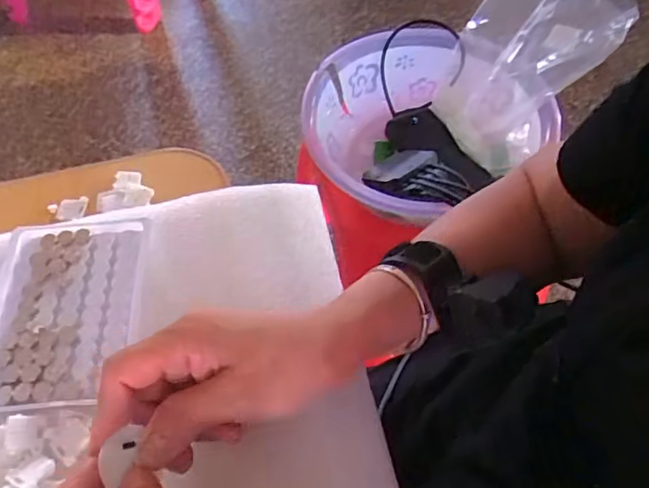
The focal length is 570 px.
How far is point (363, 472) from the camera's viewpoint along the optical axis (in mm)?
307

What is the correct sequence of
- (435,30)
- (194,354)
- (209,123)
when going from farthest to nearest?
(209,123)
(435,30)
(194,354)

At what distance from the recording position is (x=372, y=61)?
76.4 centimetres

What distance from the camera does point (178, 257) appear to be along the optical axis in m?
0.381

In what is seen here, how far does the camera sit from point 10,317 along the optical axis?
0.354 m

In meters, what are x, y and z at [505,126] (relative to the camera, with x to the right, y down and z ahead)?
(0.215, -0.140, 0.678)

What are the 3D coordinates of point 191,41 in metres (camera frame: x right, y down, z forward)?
(-0.386, -0.585, 1.648)

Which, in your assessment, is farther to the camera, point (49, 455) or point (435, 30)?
point (435, 30)

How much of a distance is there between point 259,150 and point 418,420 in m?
1.051

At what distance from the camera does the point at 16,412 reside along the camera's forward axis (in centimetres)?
32.2

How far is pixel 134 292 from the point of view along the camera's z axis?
0.367 metres

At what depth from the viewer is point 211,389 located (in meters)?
0.269

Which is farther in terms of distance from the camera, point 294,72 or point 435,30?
point 294,72

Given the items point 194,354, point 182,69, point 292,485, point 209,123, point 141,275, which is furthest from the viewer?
point 182,69

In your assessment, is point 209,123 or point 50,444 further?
point 209,123

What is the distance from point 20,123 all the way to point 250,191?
1299 millimetres

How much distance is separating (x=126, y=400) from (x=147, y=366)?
0.019 m

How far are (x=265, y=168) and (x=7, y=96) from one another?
2.410 ft

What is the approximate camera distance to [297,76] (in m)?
1.550

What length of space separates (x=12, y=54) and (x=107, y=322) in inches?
60.98

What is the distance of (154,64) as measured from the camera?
1.584 metres

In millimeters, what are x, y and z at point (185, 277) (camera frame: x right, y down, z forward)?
(-91, 22, 373)

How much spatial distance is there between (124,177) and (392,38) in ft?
1.516
